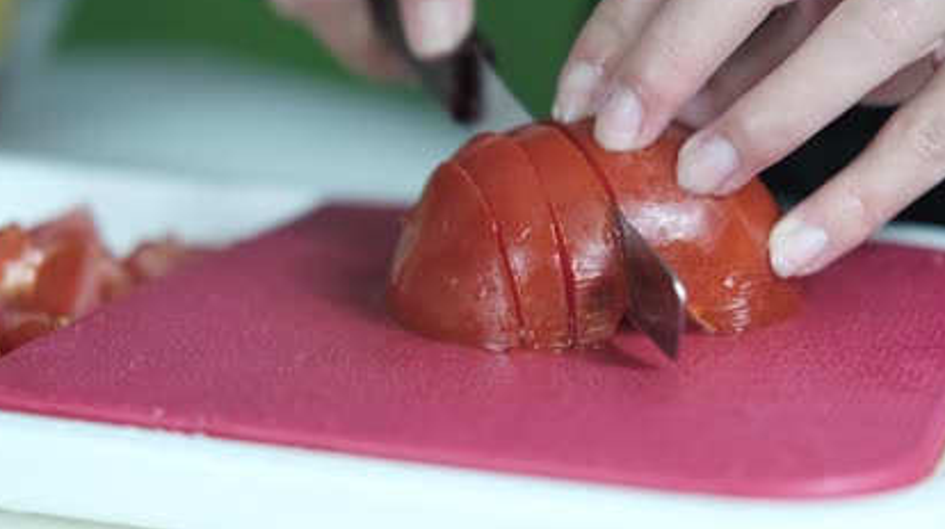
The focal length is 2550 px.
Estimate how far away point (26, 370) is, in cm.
46.5
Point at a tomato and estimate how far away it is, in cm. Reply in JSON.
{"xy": [574, 240], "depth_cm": 49.0}
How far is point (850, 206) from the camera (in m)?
0.51
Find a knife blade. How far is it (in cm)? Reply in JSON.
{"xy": [651, 290], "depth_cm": 48.3}
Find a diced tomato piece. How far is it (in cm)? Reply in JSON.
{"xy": [67, 281], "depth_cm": 54.6}
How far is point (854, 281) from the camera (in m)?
0.54
